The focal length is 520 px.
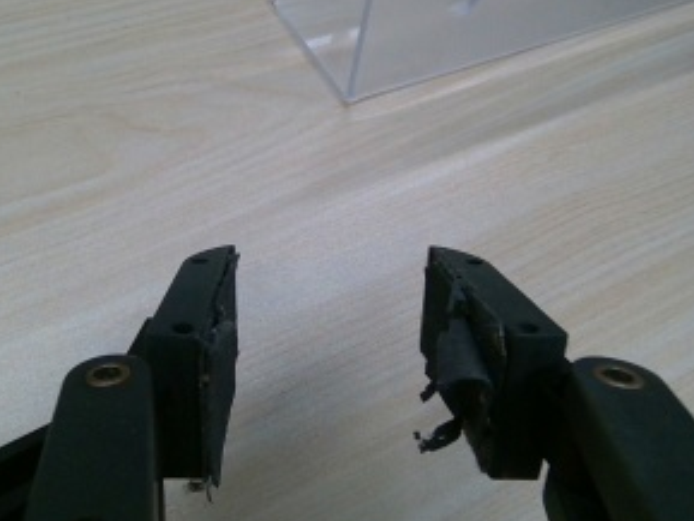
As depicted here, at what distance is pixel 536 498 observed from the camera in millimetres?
123

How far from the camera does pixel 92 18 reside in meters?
0.185

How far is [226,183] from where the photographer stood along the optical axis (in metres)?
0.156

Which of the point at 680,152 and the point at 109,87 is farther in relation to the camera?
the point at 680,152

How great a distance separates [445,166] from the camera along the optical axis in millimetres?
172

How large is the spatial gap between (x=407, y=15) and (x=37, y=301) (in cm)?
13.7

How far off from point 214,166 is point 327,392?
7.7cm

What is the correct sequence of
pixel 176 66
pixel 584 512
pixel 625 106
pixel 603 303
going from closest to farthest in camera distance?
1. pixel 584 512
2. pixel 603 303
3. pixel 176 66
4. pixel 625 106

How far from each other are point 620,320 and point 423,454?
7.0 cm

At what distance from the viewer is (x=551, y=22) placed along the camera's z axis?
21.1 centimetres

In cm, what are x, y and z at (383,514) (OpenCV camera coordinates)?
(0.8, 5.6, 11.6)

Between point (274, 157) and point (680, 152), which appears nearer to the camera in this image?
point (274, 157)

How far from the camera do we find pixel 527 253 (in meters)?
0.159

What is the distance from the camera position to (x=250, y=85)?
7.03 inches

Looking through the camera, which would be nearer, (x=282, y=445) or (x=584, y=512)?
(x=584, y=512)

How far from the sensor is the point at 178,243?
0.142 metres

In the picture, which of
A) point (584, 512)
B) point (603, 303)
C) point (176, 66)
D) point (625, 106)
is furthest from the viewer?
point (625, 106)

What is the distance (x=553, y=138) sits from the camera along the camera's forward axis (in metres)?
0.185

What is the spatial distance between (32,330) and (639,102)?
214mm

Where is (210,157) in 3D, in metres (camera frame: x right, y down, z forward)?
(-0.043, -0.032, 0.160)

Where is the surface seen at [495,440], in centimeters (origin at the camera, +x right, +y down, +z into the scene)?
(2.1, 2.6, 7.9)

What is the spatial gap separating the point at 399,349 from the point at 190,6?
0.506 ft

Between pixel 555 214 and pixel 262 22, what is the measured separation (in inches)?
4.95
